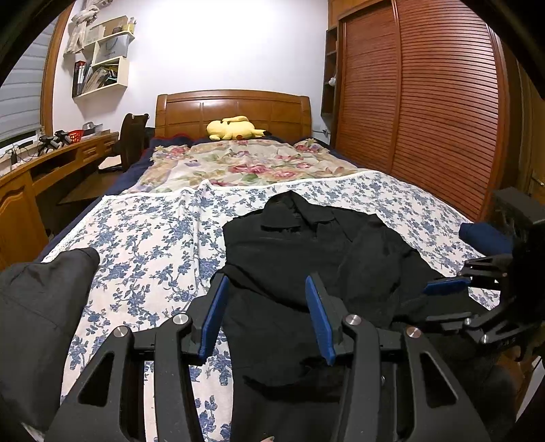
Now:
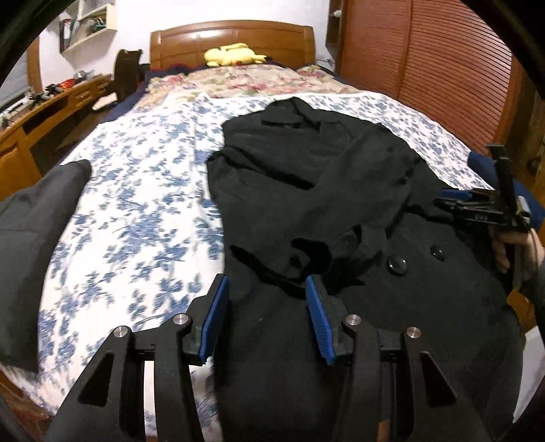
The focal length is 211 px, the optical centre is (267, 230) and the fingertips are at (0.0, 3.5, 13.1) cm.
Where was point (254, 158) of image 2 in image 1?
[256, 280]
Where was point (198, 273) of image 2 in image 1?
[212, 395]
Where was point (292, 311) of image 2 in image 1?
[296, 419]
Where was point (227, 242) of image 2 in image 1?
[236, 374]
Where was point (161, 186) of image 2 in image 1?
[169, 299]
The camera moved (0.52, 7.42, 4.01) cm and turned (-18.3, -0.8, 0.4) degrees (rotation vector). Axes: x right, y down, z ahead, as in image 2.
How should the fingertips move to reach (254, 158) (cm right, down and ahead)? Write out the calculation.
Same point in image 1: (256, 280)
Lens distortion: too large to triangulate
Estimated depth ≈ 28.7 cm
Right of the camera ≈ -1.8 cm
Down from the camera ≈ -10.2 cm
Offset = (right, down, depth) - fingertips = (-1.8, -10.2, 28.7) - (0.0, 3.5, 13.1) = (-1.8, -13.7, 15.6) cm
Would closing now pinch that exact spot? no
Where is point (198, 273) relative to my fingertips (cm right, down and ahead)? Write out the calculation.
Same point in image 1: (212, 395)
Lens distortion: too large to triangulate
Estimated depth ≈ 16.6 cm
Right of the camera ≈ -5.7 cm
Down from the camera ≈ 3.6 cm
Offset = (right, down, depth) - fingertips = (-5.7, 3.6, 16.6) - (0.0, 3.5, 13.1) = (-5.7, 0.1, 3.5) cm
Would closing now pinch that exact spot? no
